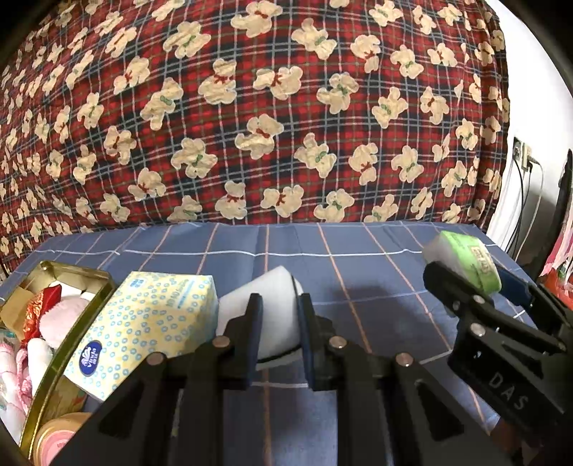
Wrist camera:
Question: am i right that point [410, 182] is further from camera than point [295, 291]
(Y/N)
Answer: Y.

Question: What's the camera depth reading for point [324, 114] in cm?
Answer: 30.0

Question: the depth at point [239, 217] in cm?
Answer: 39.7

Question: Guess how far point [183, 150] is from the lens. [cm]
Answer: 30.3

Question: Give me the range from the camera to point [148, 115]. [cm]
Answer: 25.6

Question: Estimate depth: point [214, 226]. [cm]
Answer: 36.6

